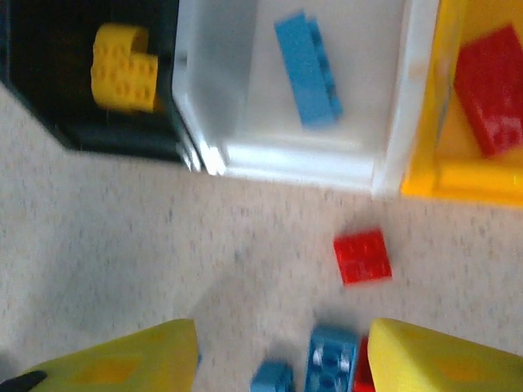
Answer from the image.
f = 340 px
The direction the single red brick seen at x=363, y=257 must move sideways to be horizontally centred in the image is left.
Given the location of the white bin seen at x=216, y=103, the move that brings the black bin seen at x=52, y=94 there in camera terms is 11.9 cm right, 1.7 cm down and 3.0 cm back.
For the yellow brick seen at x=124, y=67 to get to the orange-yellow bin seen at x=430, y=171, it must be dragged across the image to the right.
